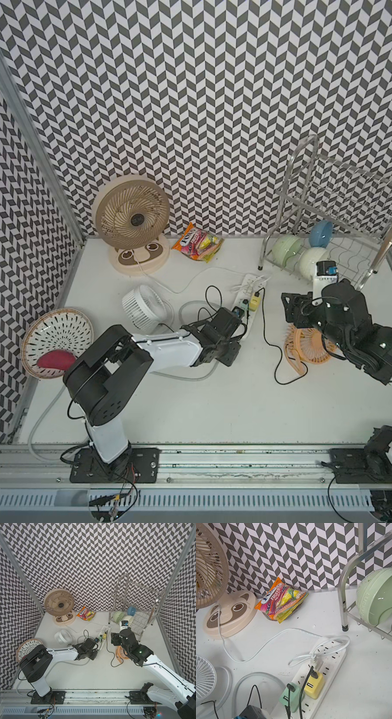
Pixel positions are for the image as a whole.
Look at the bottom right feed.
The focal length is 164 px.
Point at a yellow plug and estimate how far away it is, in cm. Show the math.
Location: (313, 686)
Edge pixels: (309, 696), (320, 673)
Size in the image = √((320 - 309)² + (696 - 673)²) = 25 px
Physical size ≈ 4.8 cm
Distance = focal length × physical size / size in the image = 164 × 4.8 / 25 = 31.5 cm
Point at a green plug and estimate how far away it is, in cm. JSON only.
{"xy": [293, 697], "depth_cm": 33.9}
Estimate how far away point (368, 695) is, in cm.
32.4
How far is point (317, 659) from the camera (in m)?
0.391
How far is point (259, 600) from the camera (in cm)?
61.0
